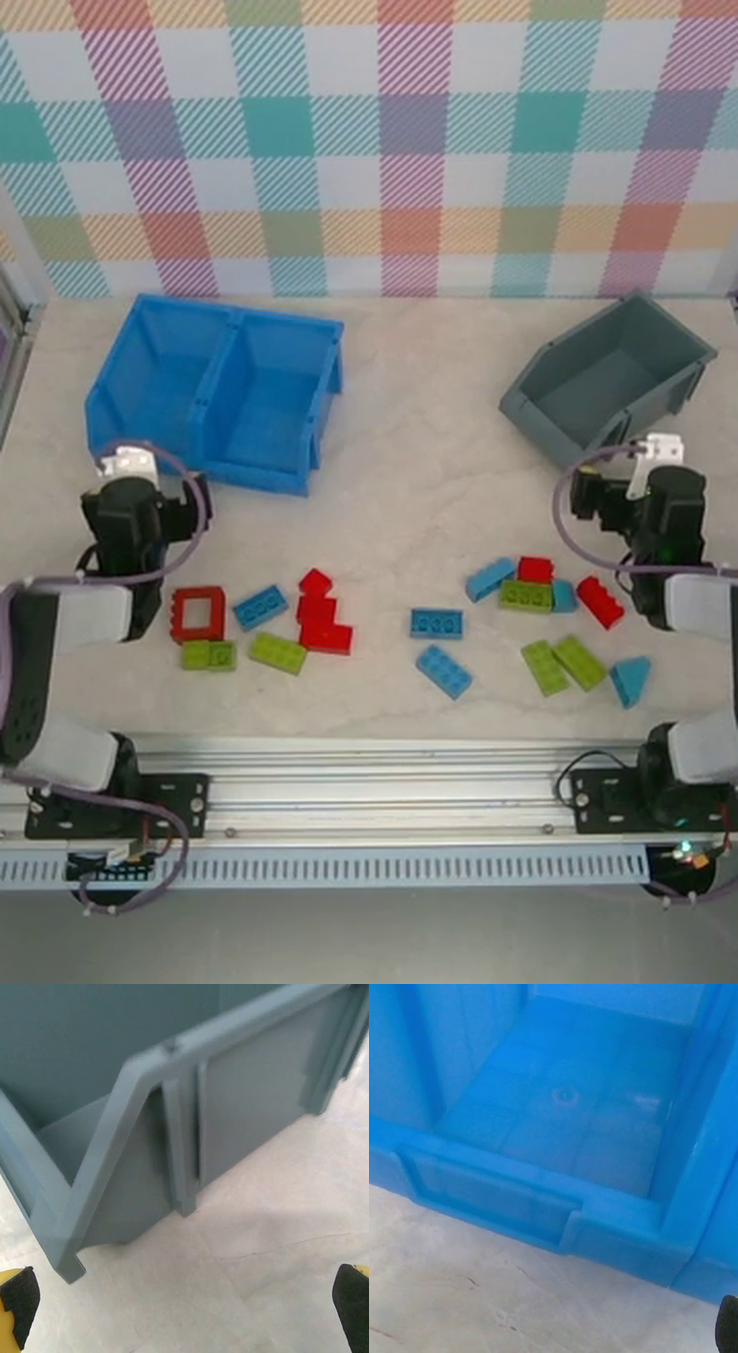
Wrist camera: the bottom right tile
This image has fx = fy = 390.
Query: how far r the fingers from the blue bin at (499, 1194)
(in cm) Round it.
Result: 6 cm
